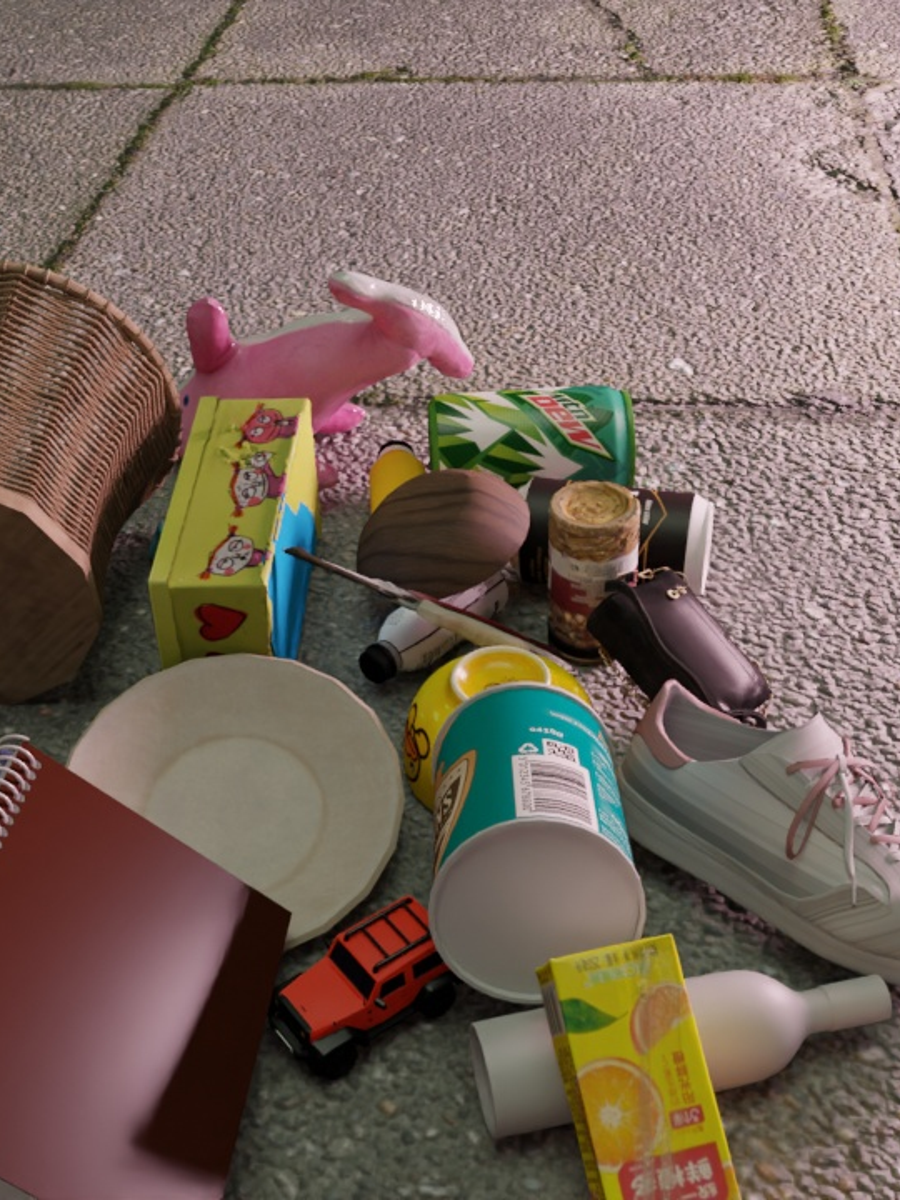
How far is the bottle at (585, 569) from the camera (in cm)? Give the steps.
Endpoints: (596, 480), (592, 664)
Physical size ≈ 11.6 cm
Size in the image = √((596 - 592)² + (664 - 480)²) = 184 px
Focal length ≈ 1530 px
Depth = focal length · physical size / size in the image = 1530 · 11.6 / 184 = 96.5 cm
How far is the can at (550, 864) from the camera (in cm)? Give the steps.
Endpoints: (536, 683), (536, 1004)
Physical size ≈ 16.1 cm
Size in the image = 1004 - 683 = 321 px
Depth = focal length · physical size / size in the image = 1530 · 16.1 / 321 = 76.7 cm
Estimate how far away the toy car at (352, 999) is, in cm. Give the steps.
Endpoints: (280, 1040), (434, 945)
Physical size ≈ 8.9 cm
Size in the image = √((434 - 280)² + (1040 - 945)²) = 181 px
Depth = focal length · physical size / size in the image = 1530 · 8.9 / 181 = 75.2 cm
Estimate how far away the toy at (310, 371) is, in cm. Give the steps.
Endpoints: (181, 412), (472, 355)
Physical size ≈ 21.8 cm
Size in the image = √((472 - 181)² + (412 - 355)²) = 297 px
Depth = focal length · physical size / size in the image = 1530 · 21.8 / 297 = 112.3 cm
